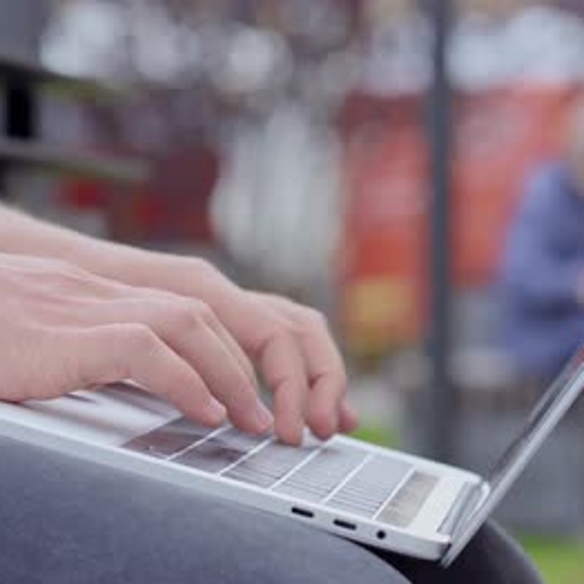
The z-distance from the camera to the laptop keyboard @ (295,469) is 0.938m.
